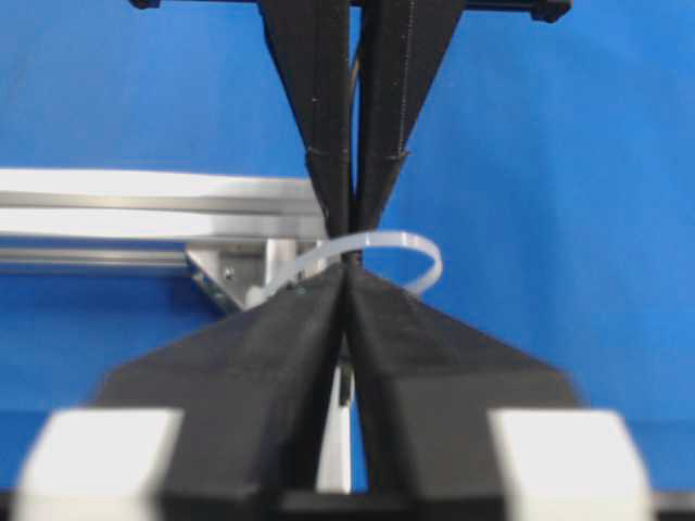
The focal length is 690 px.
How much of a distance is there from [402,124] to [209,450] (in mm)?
151

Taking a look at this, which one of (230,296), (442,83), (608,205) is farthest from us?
(442,83)

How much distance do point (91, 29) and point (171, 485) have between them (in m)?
0.340

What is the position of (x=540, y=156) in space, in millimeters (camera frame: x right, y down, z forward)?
(97, -47, 328)

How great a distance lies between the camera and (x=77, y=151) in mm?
308

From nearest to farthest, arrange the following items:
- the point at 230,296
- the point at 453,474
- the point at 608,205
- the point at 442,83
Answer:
1. the point at 453,474
2. the point at 230,296
3. the point at 608,205
4. the point at 442,83

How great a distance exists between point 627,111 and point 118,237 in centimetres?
25.6

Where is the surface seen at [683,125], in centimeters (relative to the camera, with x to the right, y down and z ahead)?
(17.6, -6.6, 34.8)

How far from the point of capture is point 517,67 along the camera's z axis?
36.1 cm

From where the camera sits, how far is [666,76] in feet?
1.205

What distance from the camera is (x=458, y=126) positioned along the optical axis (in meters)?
0.335

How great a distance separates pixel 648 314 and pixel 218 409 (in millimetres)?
258

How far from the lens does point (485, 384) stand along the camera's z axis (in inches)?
2.88

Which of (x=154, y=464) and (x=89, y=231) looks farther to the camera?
(x=89, y=231)

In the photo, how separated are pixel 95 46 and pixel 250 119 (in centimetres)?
9.3

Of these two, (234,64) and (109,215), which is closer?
(109,215)

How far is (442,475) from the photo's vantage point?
62 mm

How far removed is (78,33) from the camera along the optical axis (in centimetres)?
35.0

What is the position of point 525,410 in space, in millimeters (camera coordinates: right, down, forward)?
(19, 16, 69)

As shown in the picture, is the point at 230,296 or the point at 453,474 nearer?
the point at 453,474

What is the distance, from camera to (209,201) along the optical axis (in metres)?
0.266

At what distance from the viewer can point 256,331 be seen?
0.319 feet

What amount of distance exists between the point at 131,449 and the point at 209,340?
0.027 meters
